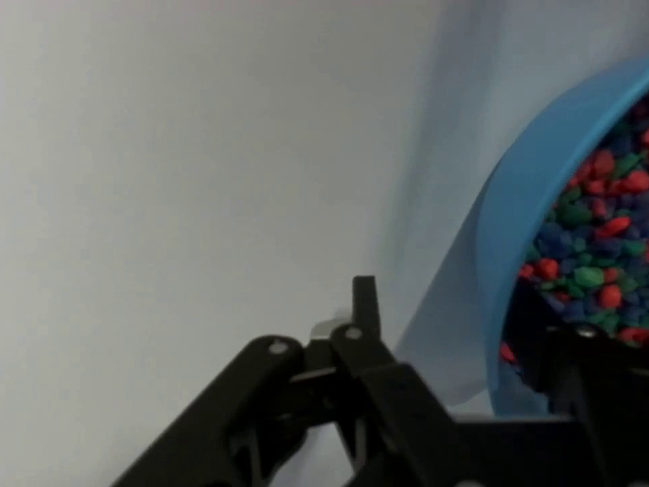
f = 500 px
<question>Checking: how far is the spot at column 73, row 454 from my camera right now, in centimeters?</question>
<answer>Approx. 19.8 centimeters</answer>
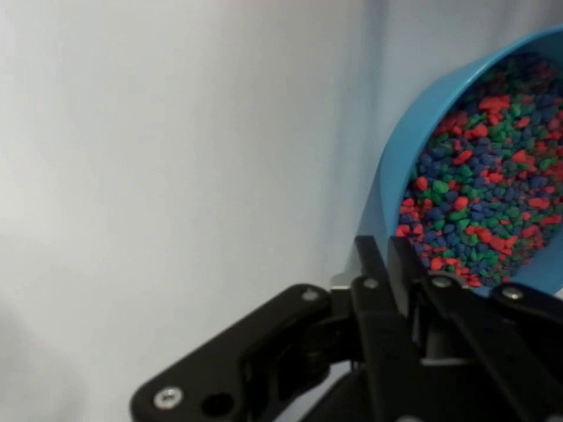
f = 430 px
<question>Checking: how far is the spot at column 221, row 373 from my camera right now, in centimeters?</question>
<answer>Approx. 9.1 centimeters</answer>
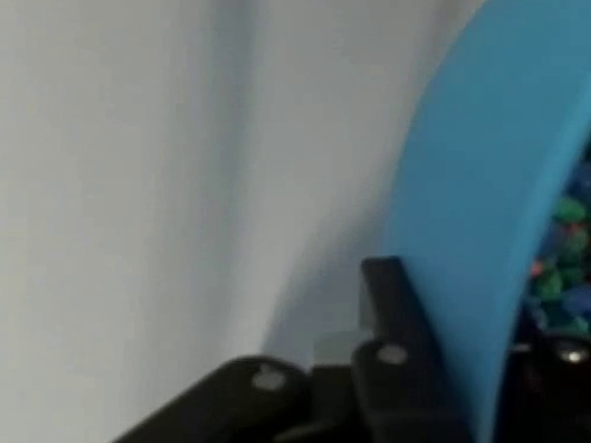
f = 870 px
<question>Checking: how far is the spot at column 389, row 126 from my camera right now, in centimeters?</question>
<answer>Approx. 25.0 centimeters</answer>
